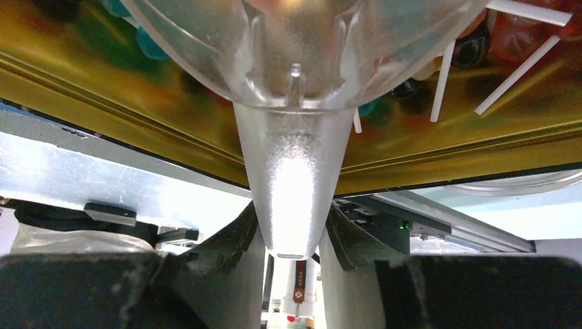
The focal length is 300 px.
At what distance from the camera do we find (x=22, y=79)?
0.09 meters

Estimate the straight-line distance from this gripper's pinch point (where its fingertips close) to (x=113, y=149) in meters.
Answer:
0.18

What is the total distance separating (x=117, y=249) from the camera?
86.1 cm

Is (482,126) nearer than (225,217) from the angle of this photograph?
Yes

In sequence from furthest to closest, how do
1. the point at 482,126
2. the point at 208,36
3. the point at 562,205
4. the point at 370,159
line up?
the point at 562,205 → the point at 370,159 → the point at 482,126 → the point at 208,36

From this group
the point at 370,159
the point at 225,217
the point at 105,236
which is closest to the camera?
the point at 370,159

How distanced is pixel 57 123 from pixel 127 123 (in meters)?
0.02

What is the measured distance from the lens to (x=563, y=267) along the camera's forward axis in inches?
1.34

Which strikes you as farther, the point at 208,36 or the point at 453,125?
the point at 453,125

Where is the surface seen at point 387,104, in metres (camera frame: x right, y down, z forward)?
(0.040, -0.026, 0.127)

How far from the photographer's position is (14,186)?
0.45 metres

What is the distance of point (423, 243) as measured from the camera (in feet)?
1.65

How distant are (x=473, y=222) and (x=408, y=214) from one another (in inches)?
5.12

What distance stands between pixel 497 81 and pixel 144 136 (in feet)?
0.41

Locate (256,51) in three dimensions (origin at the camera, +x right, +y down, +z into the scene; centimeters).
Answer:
(-0.6, -2.0, 5.1)

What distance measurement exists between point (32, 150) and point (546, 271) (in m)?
0.37

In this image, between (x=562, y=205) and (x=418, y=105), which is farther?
(x=562, y=205)

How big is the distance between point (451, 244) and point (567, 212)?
0.679 ft

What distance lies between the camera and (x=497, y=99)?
10.0 centimetres

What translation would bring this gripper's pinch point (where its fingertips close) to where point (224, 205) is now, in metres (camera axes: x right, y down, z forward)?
(-0.095, 0.038, 0.258)

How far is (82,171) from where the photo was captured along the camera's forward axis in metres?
0.33

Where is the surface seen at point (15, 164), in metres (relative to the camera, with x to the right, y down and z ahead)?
(-0.312, -0.001, 0.328)

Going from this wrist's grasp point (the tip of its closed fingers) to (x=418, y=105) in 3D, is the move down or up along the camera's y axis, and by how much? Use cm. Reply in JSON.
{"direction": "up", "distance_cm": 4.2}

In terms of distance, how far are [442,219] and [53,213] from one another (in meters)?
0.89

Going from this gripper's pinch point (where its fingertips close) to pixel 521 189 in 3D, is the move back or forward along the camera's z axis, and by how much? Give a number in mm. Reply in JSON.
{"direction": "forward", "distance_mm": 82}

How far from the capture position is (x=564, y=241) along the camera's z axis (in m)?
0.45

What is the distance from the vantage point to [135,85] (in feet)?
0.35
